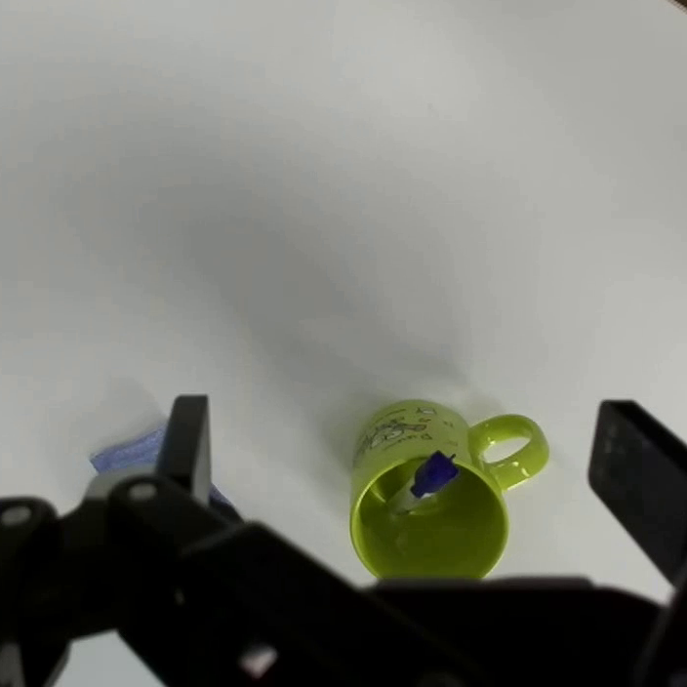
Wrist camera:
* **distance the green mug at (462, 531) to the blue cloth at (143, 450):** 0.22 metres
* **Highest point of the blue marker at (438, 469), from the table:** 0.11 metres
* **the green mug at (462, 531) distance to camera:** 0.44 metres
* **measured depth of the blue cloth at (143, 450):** 0.50 metres
